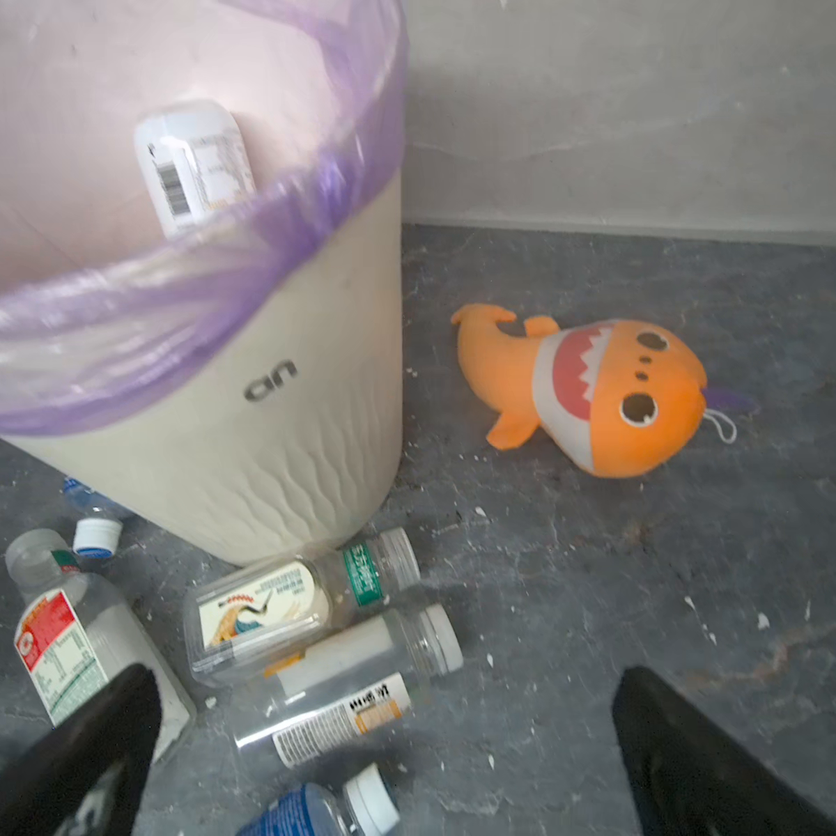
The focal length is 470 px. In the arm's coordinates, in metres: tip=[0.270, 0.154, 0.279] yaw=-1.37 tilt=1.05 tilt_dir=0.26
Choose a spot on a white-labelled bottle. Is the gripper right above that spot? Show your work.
White-labelled bottle: at (81, 637)
Where the gripper would land: (423, 725)
Offset right in the picture ~ -0.220 m
Offset up in the picture ~ 0.048 m
Picture right, in the arm's axes = (cos(yaw), sin(yaw)) = (cos(-1.37), sin(-1.37)) = (0.199, -0.980)
Picture up, in the arm's axes = (-sin(yaw), cos(yaw)) = (0.980, 0.199)
Move = offset right * picture right + offset up * picture up = -0.220 * (0.199, -0.980) + 0.048 * (0.980, 0.199) = (0.003, 0.225) m
Target = tip + move = (0.270, 0.154) + (0.003, 0.225) = (0.273, 0.379) m
Length of the move = sqrt(0.003**2 + 0.225**2) = 0.225 m
Lined up (within 0.02 m)? 0.225 >= 0.02, so no
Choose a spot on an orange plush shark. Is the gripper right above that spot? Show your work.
Orange plush shark: at (607, 381)
Where the gripper would land: (423, 725)
Offset right in the picture ~ 0.143 m
Offset up in the picture ~ 0.192 m
Picture right, in the arm's axes = (cos(yaw), sin(yaw)) = (cos(-1.37), sin(-1.37)) = (0.199, -0.980)
Picture up, in the arm's axes = (-sin(yaw), cos(yaw)) = (0.980, 0.199)
Move = offset right * picture right + offset up * picture up = 0.143 * (0.199, -0.980) + 0.192 * (0.980, 0.199) = (0.217, -0.102) m
Target = tip + move = (0.270, 0.154) + (0.217, -0.102) = (0.487, 0.052) m
Length of the move = sqrt(0.217**2 + (-0.102)**2) = 0.240 m
Lined up (within 0.02 m)? 0.240 >= 0.02, so no
